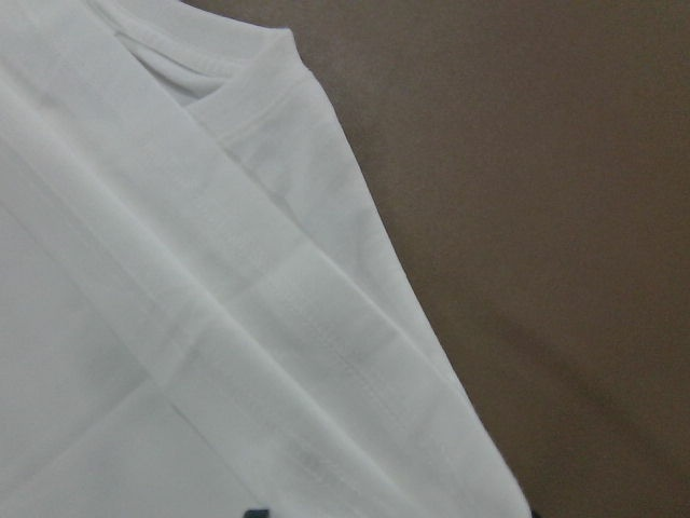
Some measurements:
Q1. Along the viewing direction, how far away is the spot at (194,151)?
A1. roughly 19.7 centimeters

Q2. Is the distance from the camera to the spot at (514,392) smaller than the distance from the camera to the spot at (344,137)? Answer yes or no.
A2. yes

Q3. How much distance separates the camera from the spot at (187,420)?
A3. roughly 17.4 centimeters

